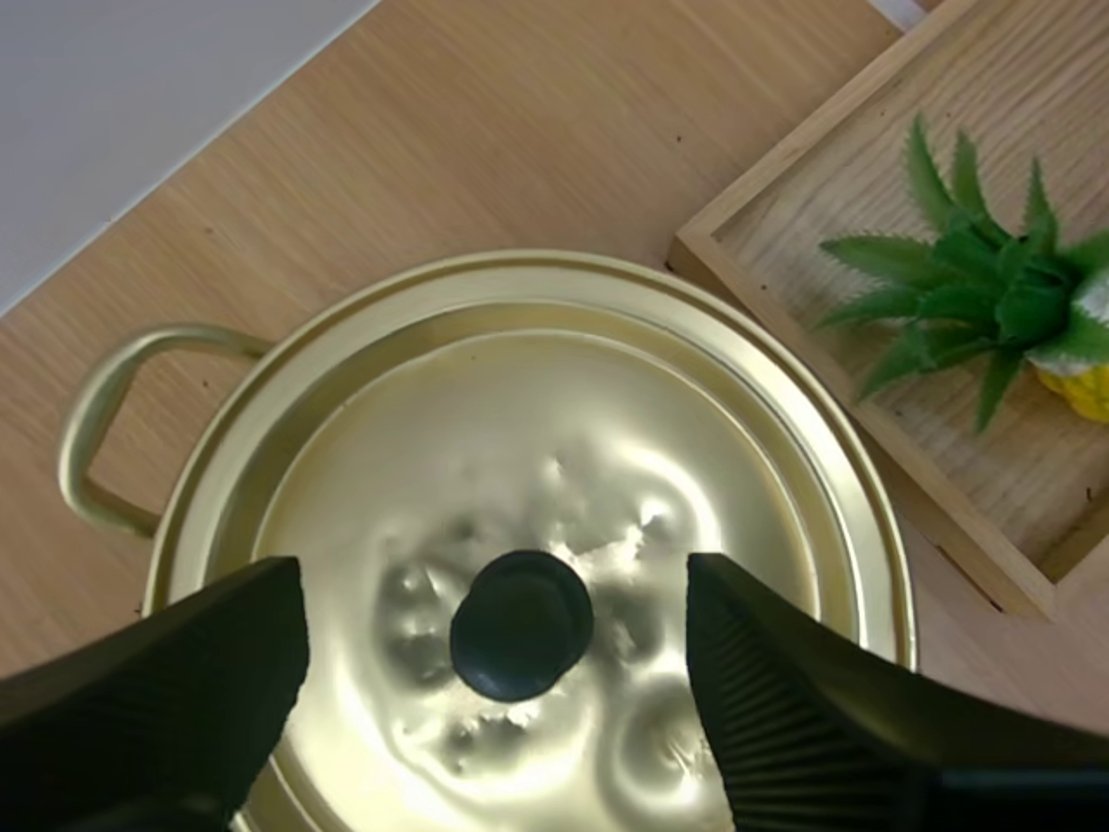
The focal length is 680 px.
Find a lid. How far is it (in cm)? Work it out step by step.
Position in the image: (572, 397)
Opposite edges: (155, 541), (900, 541)
Apparent size = 900 − 155 = 745 px
Physical size ≈ 16.6 cm
Distance = focal length × physical size / apparent size = 680 × 16.6 / 745 = 15.2 cm
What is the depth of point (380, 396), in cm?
16.0
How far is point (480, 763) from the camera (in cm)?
14.6
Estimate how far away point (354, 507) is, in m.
0.156
